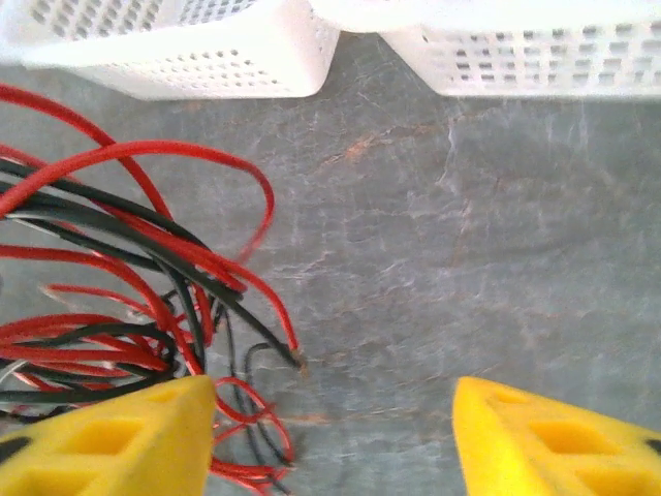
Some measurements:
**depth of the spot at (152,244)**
11 cm

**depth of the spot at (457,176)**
24 cm

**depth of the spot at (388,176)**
25 cm

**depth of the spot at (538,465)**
6 cm

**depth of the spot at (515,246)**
21 cm

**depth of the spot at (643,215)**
19 cm

